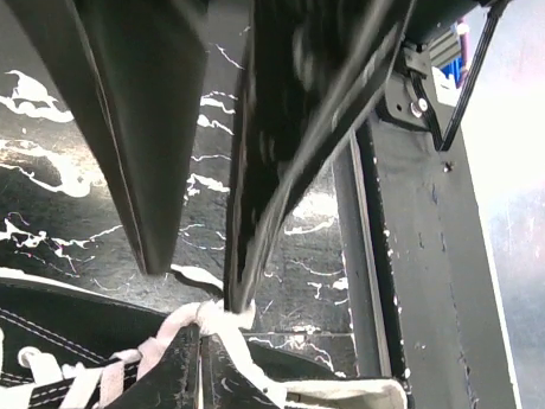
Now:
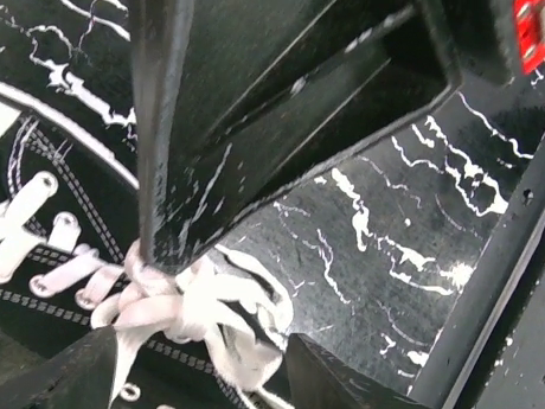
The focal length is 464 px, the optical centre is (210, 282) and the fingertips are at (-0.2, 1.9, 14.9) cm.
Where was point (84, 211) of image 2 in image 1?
[40, 336]
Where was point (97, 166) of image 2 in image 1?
[21, 289]
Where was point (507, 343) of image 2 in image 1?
[386, 234]
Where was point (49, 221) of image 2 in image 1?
[17, 366]
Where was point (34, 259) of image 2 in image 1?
[37, 405]
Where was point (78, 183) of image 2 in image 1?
[15, 315]
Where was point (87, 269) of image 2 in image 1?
[93, 383]
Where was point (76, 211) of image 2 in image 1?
[31, 341]
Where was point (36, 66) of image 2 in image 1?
out of view
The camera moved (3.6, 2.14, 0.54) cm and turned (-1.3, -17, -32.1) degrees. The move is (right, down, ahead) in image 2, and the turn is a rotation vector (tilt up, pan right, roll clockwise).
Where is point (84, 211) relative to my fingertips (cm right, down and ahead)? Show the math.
Match in image 1: (40, 336)
Lens distortion: small
With the camera's turn undone = (40, 336) rotated by (1.3, 17, 32.1) degrees = (179, 267)
Shift in x = 179 - 84 = 95 px
Pixels from centre = 179 - 210 = -31 px
Depth = (focal length × move right - pixels from centre × move ahead) / shift = (464 × 3.6 - (-31) × 0.54) / 95 = (1670.4 - (-16.74)) / 95 = 1687.14 / 95 = 17.8 cm
Right of the camera = (x - centre x) × depth / focal length = (84 - 210) × 17.8 / 464 = -4.8 cm
Down from the camera = (y - centre y) × depth / focal length = (211 - 282) × 17.8 / 464 = -2.7 cm
Offset = (right, down, depth) - fingertips = (-4.8, -2.7, 17.8) - (-0.2, 1.9, 14.9) = (-4.6, -4.6, 2.9) cm
Between the fingers? no
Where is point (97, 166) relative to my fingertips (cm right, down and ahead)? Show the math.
Match in image 1: (21, 289)
Lens distortion: small
With the camera's turn undone = (21, 289) rotated by (1.3, 17, 32.1) degrees = (187, 220)
Shift in x = 187 - 97 = 90 px
Pixels from centre = 187 - 210 = -23 px
Depth = (focal length × move right - pixels from centre × move ahead) / shift = (464 × 3.6 - (-23) × 0.54) / 90 = (1670.4 - (-12.42)) / 90 = 1682.82 / 90 = 18.7 cm
Right of the camera = (x - centre x) × depth / focal length = (97 - 210) × 18.7 / 464 = -4.6 cm
Down from the camera = (y - centre y) × depth / focal length = (166 - 282) × 18.7 / 464 = -4.7 cm
Offset = (right, down, depth) - fingertips = (-4.6, -4.7, 18.7) - (-0.2, 1.9, 14.9) = (-4.4, -6.6, 3.8) cm
Between the fingers? no
